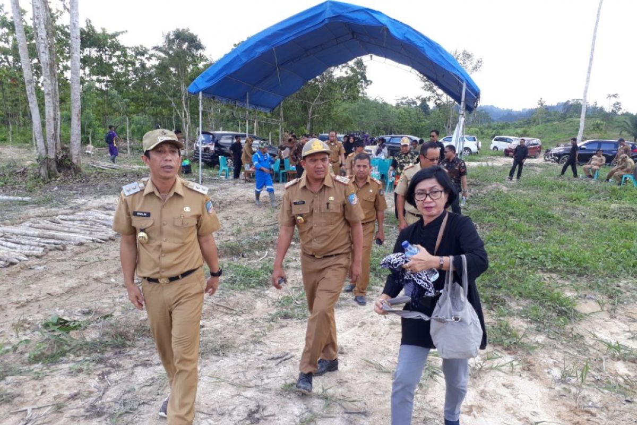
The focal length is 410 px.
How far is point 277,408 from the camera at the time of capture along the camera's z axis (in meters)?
2.71

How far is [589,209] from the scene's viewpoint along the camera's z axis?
30.0ft

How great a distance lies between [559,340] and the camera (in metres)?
3.67

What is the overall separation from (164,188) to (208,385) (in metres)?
1.47

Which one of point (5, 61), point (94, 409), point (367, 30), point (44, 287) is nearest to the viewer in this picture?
point (94, 409)

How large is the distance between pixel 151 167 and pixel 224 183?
35.0 ft

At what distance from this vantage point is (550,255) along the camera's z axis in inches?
223

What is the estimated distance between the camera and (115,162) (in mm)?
18156

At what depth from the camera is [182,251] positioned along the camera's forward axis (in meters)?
2.39

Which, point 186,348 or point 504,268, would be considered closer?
point 186,348

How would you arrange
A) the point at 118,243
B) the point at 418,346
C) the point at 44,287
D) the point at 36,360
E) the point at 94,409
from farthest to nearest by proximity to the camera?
the point at 118,243 > the point at 44,287 > the point at 36,360 > the point at 94,409 > the point at 418,346

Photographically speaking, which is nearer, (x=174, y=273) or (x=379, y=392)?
(x=174, y=273)

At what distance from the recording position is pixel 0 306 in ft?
13.5

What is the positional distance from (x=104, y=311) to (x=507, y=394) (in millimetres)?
3608

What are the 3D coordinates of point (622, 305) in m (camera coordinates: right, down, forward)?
(3.28, 1.00, 4.43)

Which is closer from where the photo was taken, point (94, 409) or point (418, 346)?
point (418, 346)

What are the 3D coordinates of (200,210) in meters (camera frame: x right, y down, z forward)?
(-0.71, -0.01, 2.48)

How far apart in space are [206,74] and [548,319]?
9.27 meters

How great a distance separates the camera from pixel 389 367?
326 centimetres

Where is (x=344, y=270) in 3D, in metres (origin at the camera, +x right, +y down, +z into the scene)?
(0.19, 0.42, 3.01)

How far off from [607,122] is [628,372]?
46.0 m

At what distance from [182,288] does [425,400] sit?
181cm

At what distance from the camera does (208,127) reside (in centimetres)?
2909
